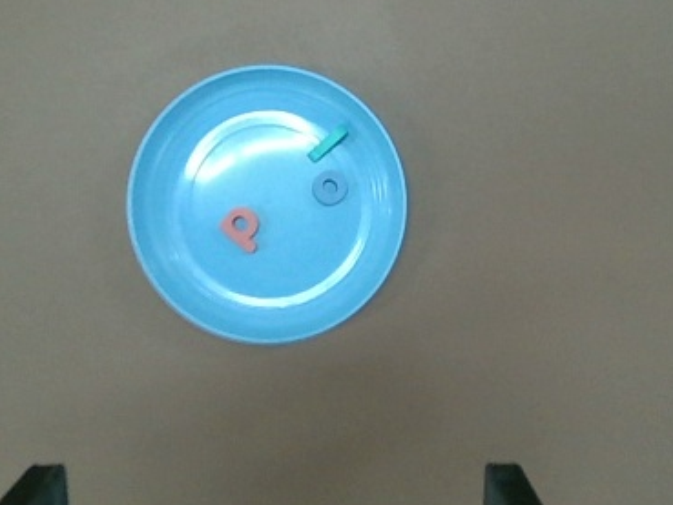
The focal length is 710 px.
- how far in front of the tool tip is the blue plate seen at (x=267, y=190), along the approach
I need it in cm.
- approximately 36.1 centimeters
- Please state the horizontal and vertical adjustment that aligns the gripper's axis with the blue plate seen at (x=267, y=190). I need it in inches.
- left 1.2 inches, up 1.8 inches
